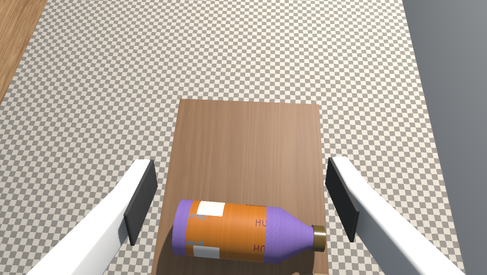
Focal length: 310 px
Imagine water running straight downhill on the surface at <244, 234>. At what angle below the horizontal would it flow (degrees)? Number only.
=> 13
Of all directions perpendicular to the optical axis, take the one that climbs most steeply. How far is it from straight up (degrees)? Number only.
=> 65
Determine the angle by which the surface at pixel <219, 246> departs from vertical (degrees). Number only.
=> 48
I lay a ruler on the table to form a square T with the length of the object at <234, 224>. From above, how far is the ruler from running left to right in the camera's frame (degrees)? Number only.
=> 84
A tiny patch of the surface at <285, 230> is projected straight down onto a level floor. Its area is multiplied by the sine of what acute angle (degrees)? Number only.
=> 60
